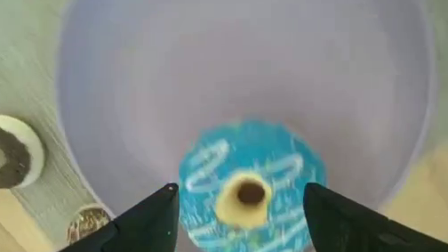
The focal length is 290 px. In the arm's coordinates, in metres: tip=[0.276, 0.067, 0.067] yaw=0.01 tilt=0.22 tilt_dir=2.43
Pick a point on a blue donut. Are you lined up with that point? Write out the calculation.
Blue donut: pixel (245, 206)
Going straight down, the gripper lands at: (254, 171)
Error right in the image ≈ -0.005 m
Error up in the image ≈ -0.022 m
Image right, in the arm's axes = (cos(yaw), sin(yaw)) = (cos(0.01), sin(0.01)) = (1.000, 0.010)
Image up, in the arm's axes = (-sin(yaw), cos(yaw)) = (-0.010, 1.000)
Move = error right × image right + error up × image up = -0.005 × (1.000, 0.010) + (-0.022) × (-0.010, 1.000) = (-0.005, -0.022) m
Goal = tip + move = (0.276, 0.067) + (-0.005, -0.022) = (0.271, 0.045) m
Distance to move = √((-0.005)² + (-0.022)²) = 0.023 m
Lined up (within 0.02 m)? 0.023 ≥ 0.02, so no
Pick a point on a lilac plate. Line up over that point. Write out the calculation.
Lilac plate: pixel (159, 69)
Going straight down, the gripper lands at: (254, 171)
Error right in the image ≈ -0.060 m
Error up in the image ≈ 0.053 m
Image right, in the arm's axes = (cos(yaw), sin(yaw)) = (cos(0.01), sin(0.01)) = (1.000, 0.010)
Image up, in the arm's axes = (-sin(yaw), cos(yaw)) = (-0.010, 1.000)
Move = error right × image right + error up × image up = -0.060 × (1.000, 0.010) + 0.053 × (-0.010, 1.000) = (-0.061, 0.052) m
Goal = tip + move = (0.276, 0.067) + (-0.061, 0.052) = (0.215, 0.119) m
Distance to move = √((-0.061)² + 0.052²) = 0.080 m
Lined up before the move (within 0.02 m)? 0.080 ≥ 0.02, so no
